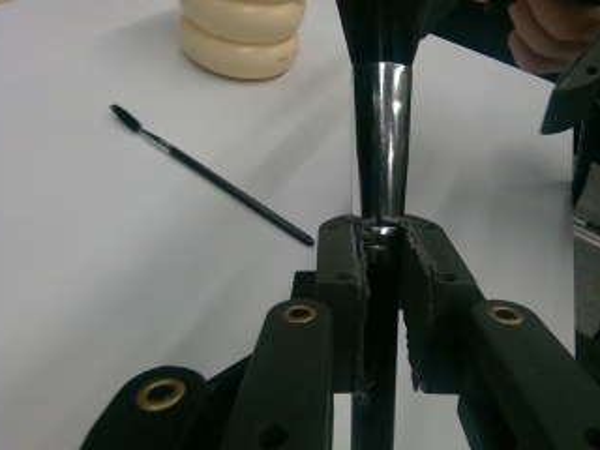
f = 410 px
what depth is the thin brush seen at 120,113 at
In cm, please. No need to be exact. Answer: Approximately 28 cm
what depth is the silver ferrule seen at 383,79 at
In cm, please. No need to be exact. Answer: Approximately 8 cm
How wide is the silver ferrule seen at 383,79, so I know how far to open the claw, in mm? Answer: Approximately 11 mm
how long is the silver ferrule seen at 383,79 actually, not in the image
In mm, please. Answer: Approximately 33 mm
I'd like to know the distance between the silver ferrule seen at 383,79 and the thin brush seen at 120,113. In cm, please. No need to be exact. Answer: Approximately 26 cm
